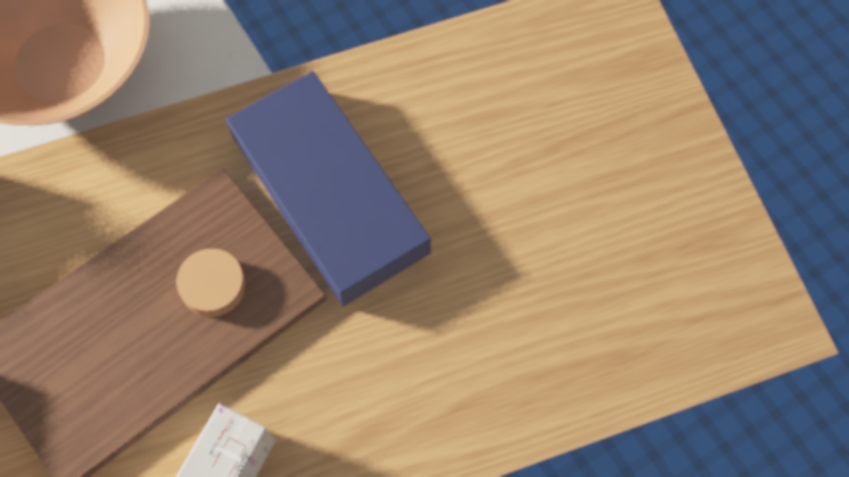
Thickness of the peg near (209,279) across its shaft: 0.04m
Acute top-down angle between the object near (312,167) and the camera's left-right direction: 57 degrees
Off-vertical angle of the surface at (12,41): 48 degrees
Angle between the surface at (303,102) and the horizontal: 0 degrees
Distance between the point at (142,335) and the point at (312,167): 0.15m
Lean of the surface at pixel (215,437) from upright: 90 degrees
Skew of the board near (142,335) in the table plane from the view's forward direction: 51 degrees
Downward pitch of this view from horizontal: 69 degrees
